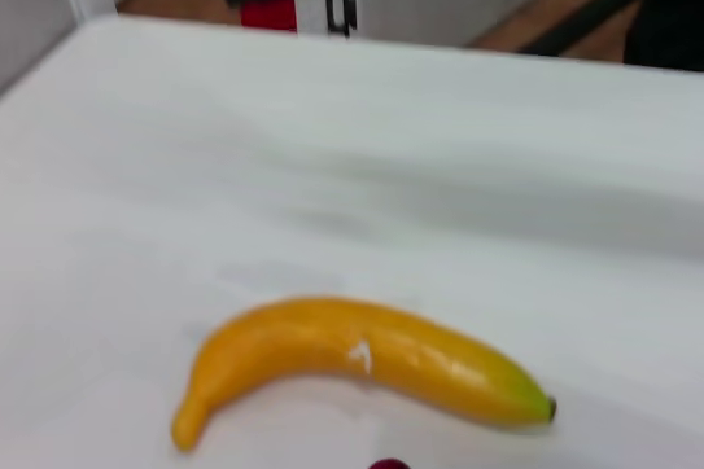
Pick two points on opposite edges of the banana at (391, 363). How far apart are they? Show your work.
Physical span ≈ 17.3 cm
Opposite edges: (191, 379), (503, 355)
Span in pixels = √((503 − 191)² + (379 − 355)²) = 313 px
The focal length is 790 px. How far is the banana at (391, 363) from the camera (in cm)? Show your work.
Depth = focal length × physical span / span in pixels = 790 × 17.3 / 313 = 43.7 cm
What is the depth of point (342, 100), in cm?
69.1
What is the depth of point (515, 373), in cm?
41.8
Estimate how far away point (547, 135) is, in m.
0.625
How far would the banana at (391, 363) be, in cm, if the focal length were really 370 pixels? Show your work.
Depth = focal length × physical span / span in pixels = 370 × 17.3 / 313 = 20.5 cm
